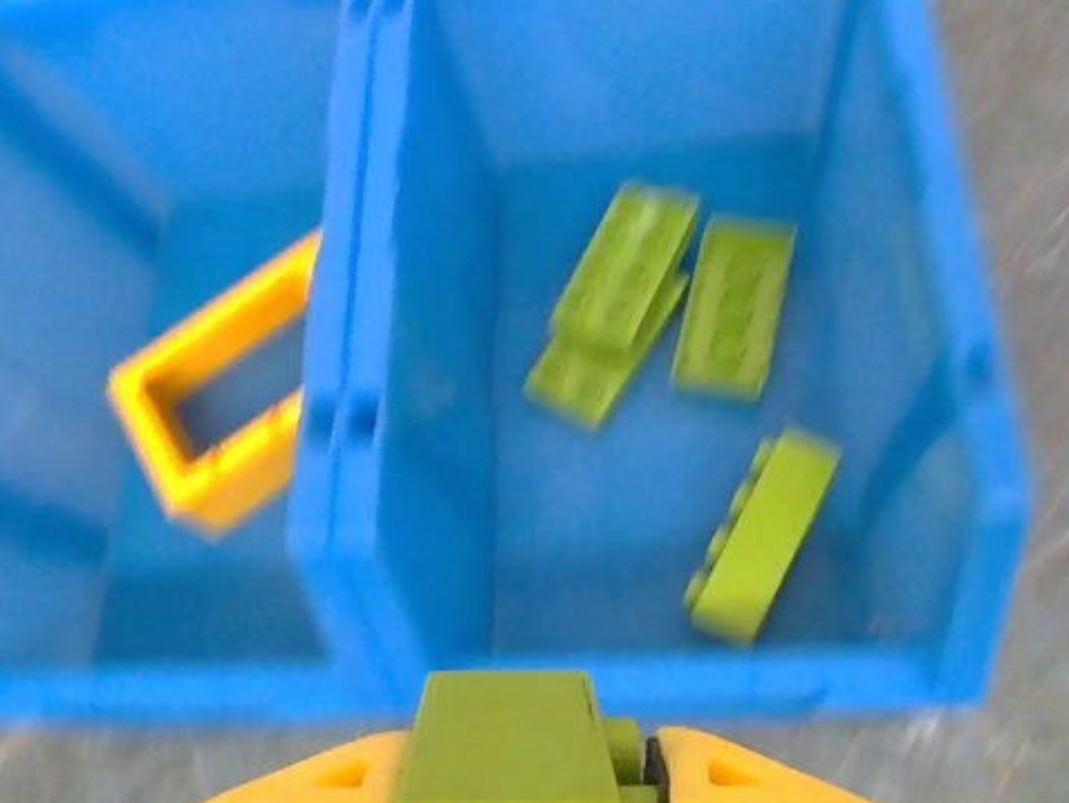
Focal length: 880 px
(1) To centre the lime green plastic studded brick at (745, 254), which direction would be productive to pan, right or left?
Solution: right
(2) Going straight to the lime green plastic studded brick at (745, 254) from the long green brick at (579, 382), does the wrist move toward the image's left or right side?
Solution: right
